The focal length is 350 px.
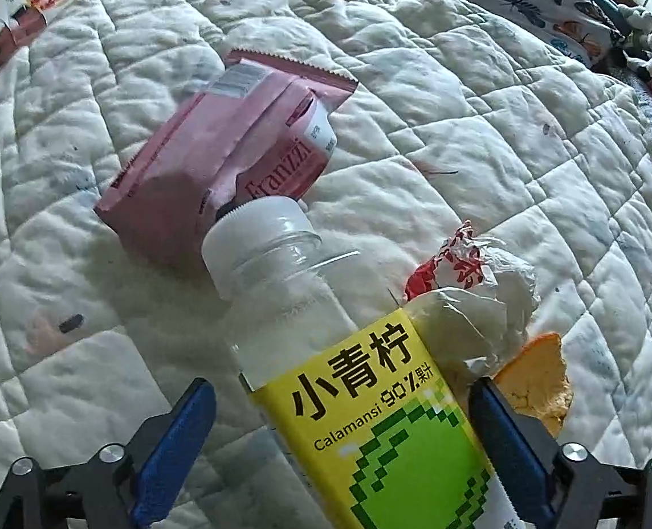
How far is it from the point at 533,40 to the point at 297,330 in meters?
0.358

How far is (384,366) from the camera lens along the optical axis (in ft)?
0.306

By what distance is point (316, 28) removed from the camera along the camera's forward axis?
21.2cm

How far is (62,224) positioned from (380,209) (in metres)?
0.156

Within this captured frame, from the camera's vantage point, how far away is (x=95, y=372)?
0.115m

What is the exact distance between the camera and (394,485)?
0.263 feet

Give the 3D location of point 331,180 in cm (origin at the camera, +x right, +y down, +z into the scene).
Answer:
(0.3, -4.0, 16.4)

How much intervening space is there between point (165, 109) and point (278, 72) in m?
0.065

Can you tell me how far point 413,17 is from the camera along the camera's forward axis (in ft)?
0.775

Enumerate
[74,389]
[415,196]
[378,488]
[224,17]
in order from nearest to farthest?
[378,488]
[74,389]
[415,196]
[224,17]

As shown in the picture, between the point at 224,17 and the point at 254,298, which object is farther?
the point at 224,17

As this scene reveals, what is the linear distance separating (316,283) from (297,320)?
1.3cm

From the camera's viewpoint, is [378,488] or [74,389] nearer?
[378,488]

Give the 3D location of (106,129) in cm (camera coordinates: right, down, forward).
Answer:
(-12.1, -7.6, 15.7)

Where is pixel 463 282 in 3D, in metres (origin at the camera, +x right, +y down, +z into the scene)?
(0.043, 0.005, 0.104)

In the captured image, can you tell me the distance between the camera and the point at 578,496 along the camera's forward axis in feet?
0.153

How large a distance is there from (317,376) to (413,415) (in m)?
0.029

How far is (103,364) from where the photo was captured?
0.117 metres

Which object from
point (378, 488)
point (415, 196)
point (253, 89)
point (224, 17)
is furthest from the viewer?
point (224, 17)

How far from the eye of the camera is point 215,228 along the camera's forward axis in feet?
0.357

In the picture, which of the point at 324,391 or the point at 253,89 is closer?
the point at 324,391

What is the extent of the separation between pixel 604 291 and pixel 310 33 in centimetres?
26.3

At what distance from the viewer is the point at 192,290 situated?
13.5 centimetres
